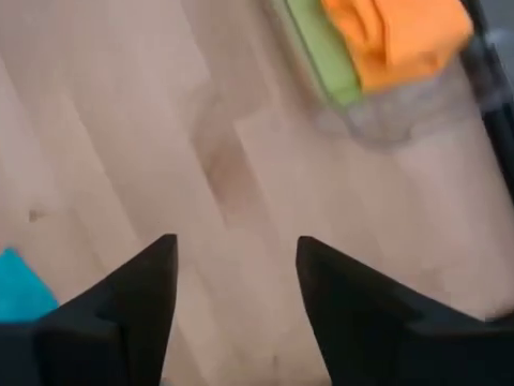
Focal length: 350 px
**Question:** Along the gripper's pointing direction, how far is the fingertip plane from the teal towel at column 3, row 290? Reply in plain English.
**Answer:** Only counting the approach direction, the teal towel at column 3, row 290 is forward of the fingertip plane by 0.207 m.

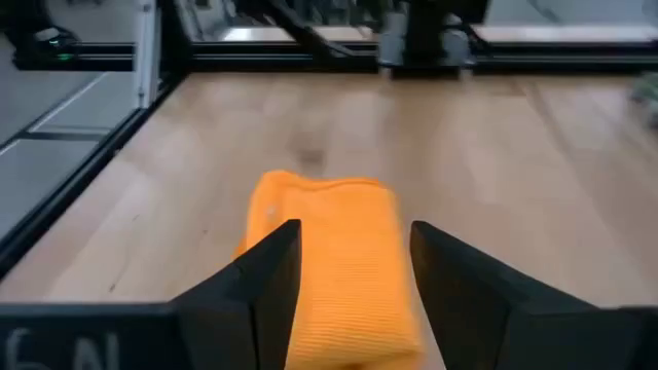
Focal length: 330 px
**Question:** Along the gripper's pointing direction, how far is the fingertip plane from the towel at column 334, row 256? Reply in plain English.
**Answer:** Only counting the approach direction, the towel at column 334, row 256 is forward of the fingertip plane by 0.104 m.

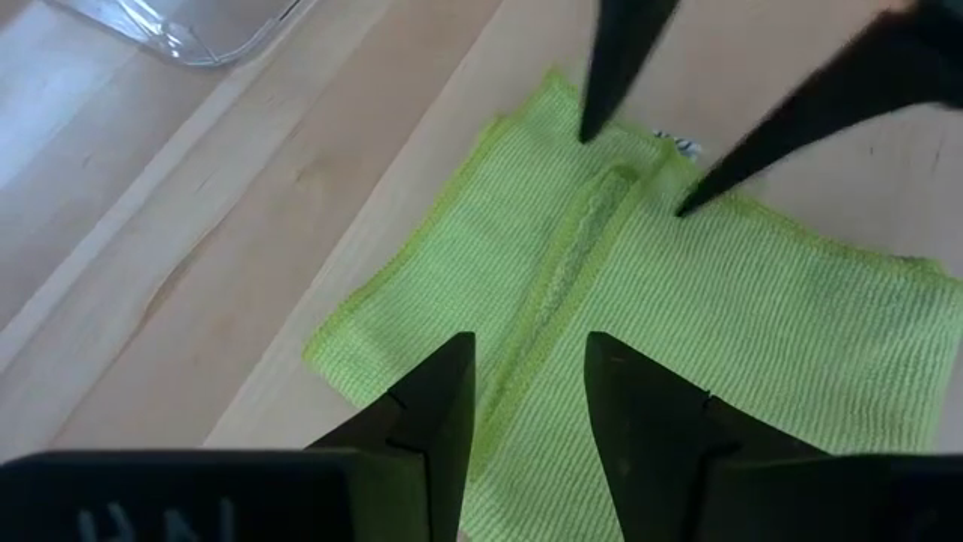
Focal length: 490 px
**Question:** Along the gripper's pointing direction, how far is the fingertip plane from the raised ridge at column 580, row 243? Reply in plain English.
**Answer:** Only counting the approach direction, the raised ridge at column 580, row 243 is forward of the fingertip plane by 0.085 m.

